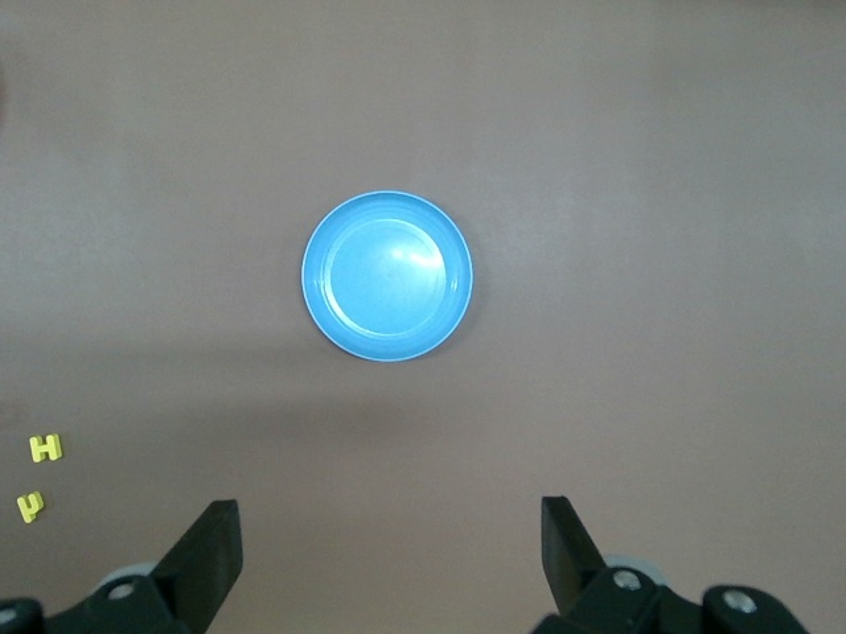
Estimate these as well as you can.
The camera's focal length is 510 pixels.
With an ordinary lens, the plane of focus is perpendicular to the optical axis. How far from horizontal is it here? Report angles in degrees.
3
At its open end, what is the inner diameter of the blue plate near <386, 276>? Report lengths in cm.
19
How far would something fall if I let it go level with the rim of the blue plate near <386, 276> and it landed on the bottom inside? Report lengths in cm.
2
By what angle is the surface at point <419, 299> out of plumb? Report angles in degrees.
88
